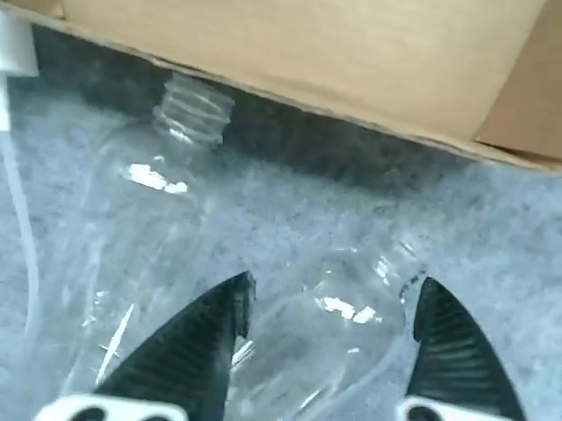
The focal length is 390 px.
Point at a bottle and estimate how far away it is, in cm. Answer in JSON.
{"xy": [320, 338], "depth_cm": 14.7}
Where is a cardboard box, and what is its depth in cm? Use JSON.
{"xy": [457, 76], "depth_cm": 12.0}
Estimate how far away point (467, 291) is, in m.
0.138
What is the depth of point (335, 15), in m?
0.118
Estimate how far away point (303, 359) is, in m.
0.149
